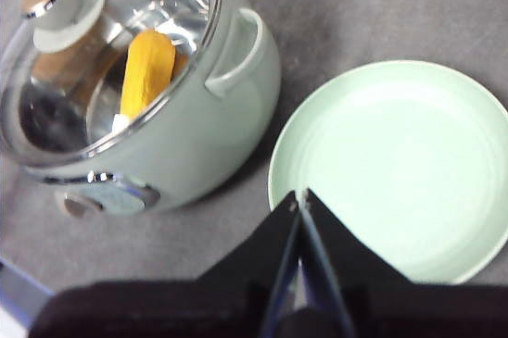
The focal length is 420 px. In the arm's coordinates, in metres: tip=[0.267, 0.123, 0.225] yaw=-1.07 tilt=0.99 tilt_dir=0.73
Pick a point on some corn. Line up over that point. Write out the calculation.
Corn: pixel (147, 71)
Going straight down, the gripper lands at: (395, 311)
Offset right in the picture ~ -0.192 m
Offset up in the picture ~ 0.200 m
Picture right, in the arm's axes = (cos(yaw), sin(yaw)) = (cos(-1.07), sin(-1.07)) = (0.480, -0.877)
Picture up, in the arm's axes = (-sin(yaw), cos(yaw)) = (0.877, 0.480)
Move = offset right * picture right + offset up * picture up = -0.192 * (0.480, -0.877) + 0.200 * (0.877, 0.480) = (0.083, 0.264) m
Target = tip + move = (0.267, 0.123) + (0.083, 0.264) = (0.350, 0.387) m
Length of the move = sqrt(0.083**2 + 0.264**2) = 0.277 m
Already lined up (within 0.02 m)? 0.277 >= 0.02, so no
